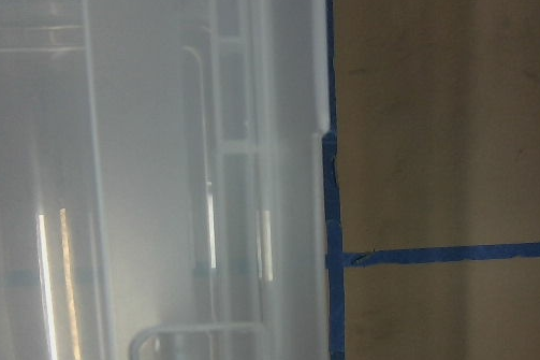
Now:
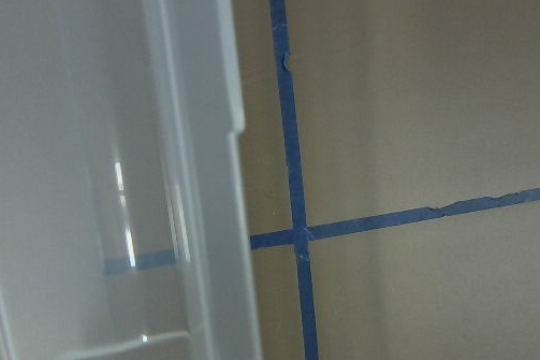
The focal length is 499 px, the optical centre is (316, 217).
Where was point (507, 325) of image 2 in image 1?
out of view
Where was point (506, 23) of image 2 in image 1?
out of view
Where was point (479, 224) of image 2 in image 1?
out of view
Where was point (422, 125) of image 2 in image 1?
out of view
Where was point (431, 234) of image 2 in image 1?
out of view
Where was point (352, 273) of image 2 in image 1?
out of view
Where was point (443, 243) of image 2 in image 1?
out of view
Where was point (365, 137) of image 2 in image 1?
out of view
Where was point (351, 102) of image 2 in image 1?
out of view
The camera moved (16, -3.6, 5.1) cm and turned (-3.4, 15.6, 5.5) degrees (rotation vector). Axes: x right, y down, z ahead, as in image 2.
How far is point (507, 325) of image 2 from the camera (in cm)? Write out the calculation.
Same point in image 1: out of view, so can't triangulate
Depth by eye ≈ 42.1 cm
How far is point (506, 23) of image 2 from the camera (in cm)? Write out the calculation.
Same point in image 1: out of view, so can't triangulate
Depth by eye ≈ 36.8 cm
